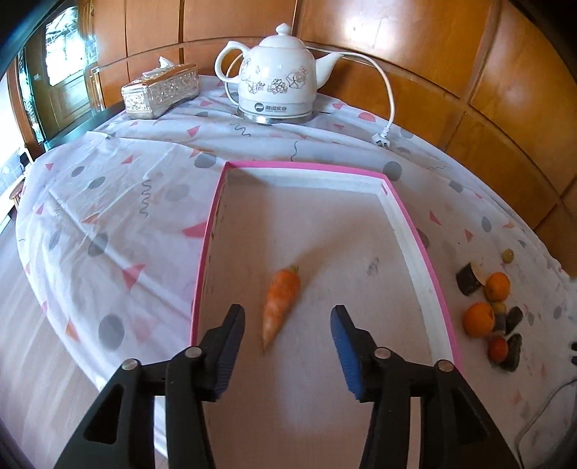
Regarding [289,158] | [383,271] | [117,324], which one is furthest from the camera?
[289,158]

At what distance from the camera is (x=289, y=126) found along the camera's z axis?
334 millimetres

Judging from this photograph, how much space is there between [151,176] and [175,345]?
22.2 cm

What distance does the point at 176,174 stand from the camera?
24.7 cm

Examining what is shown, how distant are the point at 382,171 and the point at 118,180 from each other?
0.384 m

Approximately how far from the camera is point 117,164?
0.260 metres

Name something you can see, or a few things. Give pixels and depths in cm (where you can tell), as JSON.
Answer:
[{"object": "pink-rimmed tray", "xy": [411, 230], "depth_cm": 19.5}, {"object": "tissue box", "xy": [161, 90], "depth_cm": 32.9}, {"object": "orange carrot", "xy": [280, 303], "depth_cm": 15.0}, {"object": "cord", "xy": [391, 99]}, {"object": "white kettle", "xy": [278, 84], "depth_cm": 29.0}, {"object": "red tomato", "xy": [498, 348]}]

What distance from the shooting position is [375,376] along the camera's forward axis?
64 millimetres

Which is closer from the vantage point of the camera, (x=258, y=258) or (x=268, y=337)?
(x=268, y=337)

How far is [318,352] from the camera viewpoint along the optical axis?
0.486 feet

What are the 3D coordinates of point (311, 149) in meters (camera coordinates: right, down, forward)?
(0.035, -0.142, 0.287)

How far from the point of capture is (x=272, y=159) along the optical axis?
0.283 m

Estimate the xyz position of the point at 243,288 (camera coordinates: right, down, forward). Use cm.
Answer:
(-3.4, 2.9, 17.0)

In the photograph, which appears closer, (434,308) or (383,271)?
(434,308)

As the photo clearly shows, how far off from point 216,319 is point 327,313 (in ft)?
0.277

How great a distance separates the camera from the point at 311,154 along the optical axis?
28.7 cm

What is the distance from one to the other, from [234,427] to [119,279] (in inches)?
6.17

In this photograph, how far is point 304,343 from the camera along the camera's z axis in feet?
0.495
